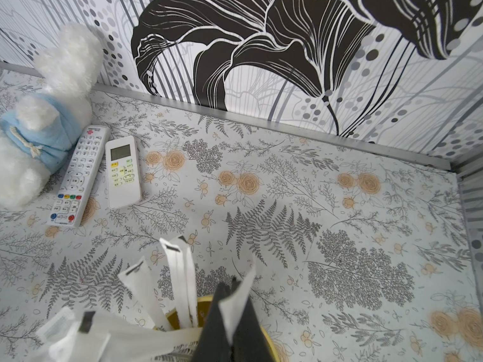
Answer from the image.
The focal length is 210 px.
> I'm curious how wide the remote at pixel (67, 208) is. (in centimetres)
5.2cm.
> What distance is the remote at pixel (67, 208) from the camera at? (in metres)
0.350m.
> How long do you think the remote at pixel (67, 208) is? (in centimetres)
17.8cm.
